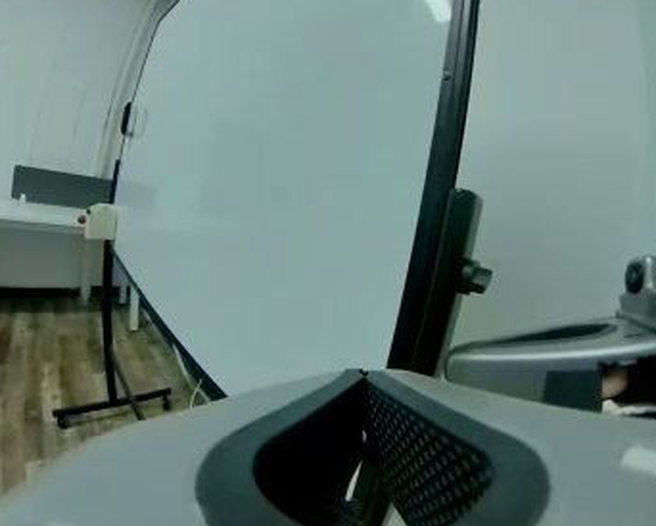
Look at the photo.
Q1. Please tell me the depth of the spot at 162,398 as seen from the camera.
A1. Roughly 55.4 inches from the viewpoint.

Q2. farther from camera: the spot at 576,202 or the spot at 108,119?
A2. It's the spot at 108,119.

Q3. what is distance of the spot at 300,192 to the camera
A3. 15.0 inches or so.

